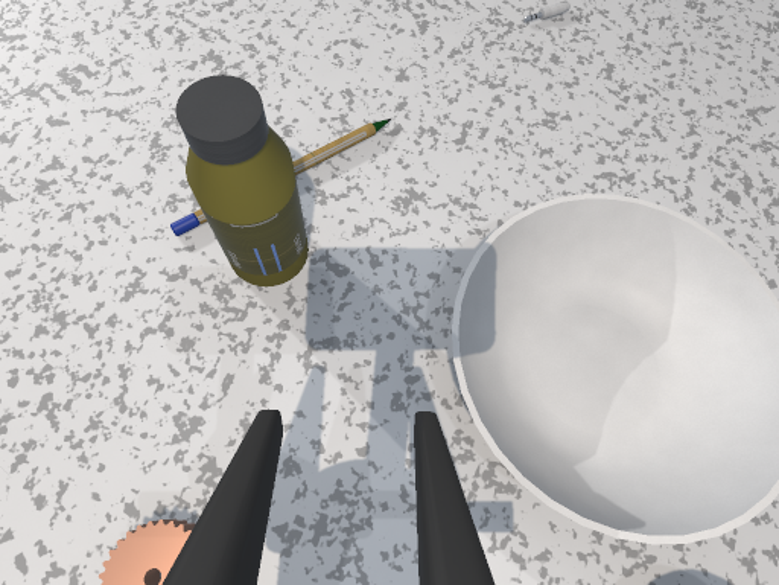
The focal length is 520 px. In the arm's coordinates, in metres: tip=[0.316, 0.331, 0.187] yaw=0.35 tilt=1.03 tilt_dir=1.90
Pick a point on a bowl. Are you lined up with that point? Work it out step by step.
Bowl: at (623, 367)
Where the gripper would land if it went straight down: (352, 457)
Gap right in the image ≈ 0.137 m
Gap up in the image ≈ 0.046 m
Image right, in the arm's axes = (cos(yaw), sin(yaw)) = (cos(0.35), sin(0.35)) = (0.939, 0.343)
Image up, in the arm's axes = (-sin(yaw), cos(yaw)) = (-0.343, 0.939)
Move = gap right × image right + gap up × image up = 0.137 × (0.939, 0.343) + 0.046 × (-0.343, 0.939) = (0.113, 0.090) m
New position = tip + move = (0.316, 0.331) + (0.113, 0.090) = (0.429, 0.421) m
Length of the move = √(0.113² + 0.090²) = 0.144 m
Lined up (within 0.02 m)? 0.144 ≥ 0.02, so no
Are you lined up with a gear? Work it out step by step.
Gear: at (146, 553)
Where the gripper would land if it went straight down: (352, 457)
Gap right in the image ≈ -0.081 m
Gap up in the image ≈ -0.040 m
Image right, in the arm's axes = (cos(yaw), sin(yaw)) = (cos(0.35), sin(0.35)) = (0.939, 0.343)
Image up, in the arm's axes = (-sin(yaw), cos(yaw)) = (-0.343, 0.939)
Move = gap right × image right + gap up × image up = -0.081 × (0.939, 0.343) + (-0.040) × (-0.343, 0.939) = (-0.062, -0.065) m
New position = tip + move = (0.316, 0.331) + (-0.062, -0.065) = (0.254, 0.266) m
Length of the move = √((-0.062)² + (-0.065)²) = 0.090 m
Lined up (within 0.02 m)? 0.090 ≥ 0.02, so no
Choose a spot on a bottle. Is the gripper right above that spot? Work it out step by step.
Bottle: at (244, 180)
Where the gripper would land if it went straight down: (352, 457)
Gap right in the image ≈ -0.043 m
Gap up in the image ≈ 0.091 m
Image right, in the arm's axes = (cos(yaw), sin(yaw)) = (cos(0.35), sin(0.35)) = (0.939, 0.343)
Image up, in the arm's axes = (-sin(yaw), cos(yaw)) = (-0.343, 0.939)
Move = gap right × image right + gap up × image up = -0.043 × (0.939, 0.343) + 0.091 × (-0.343, 0.939) = (-0.072, 0.071) m
New position = tip + move = (0.316, 0.331) + (-0.072, 0.071) = (0.244, 0.402) m
Length of the move = √((-0.072)² + 0.071²) = 0.101 m
Lined up (within 0.02 m)? 0.101 ≥ 0.02, so no
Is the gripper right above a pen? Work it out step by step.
Pen: at (300, 166)
Where the gripper would land if it went straight down: (352, 457)
Gap right in the image ≈ -0.036 m
Gap up in the image ≈ 0.159 m
Image right, in the arm's axes = (cos(yaw), sin(yaw)) = (cos(0.35), sin(0.35)) = (0.939, 0.343)
Image up, in the arm's axes = (-sin(yaw), cos(yaw)) = (-0.343, 0.939)
Move = gap right × image right + gap up × image up = -0.036 × (0.939, 0.343) + 0.159 × (-0.343, 0.939) = (-0.088, 0.137) m
New position = tip + move = (0.316, 0.331) + (-0.088, 0.137) = (0.228, 0.468) m
Length of the move = √((-0.088)² + 0.137²) = 0.163 m
Lined up (within 0.02 m)? 0.163 ≥ 0.02, so no
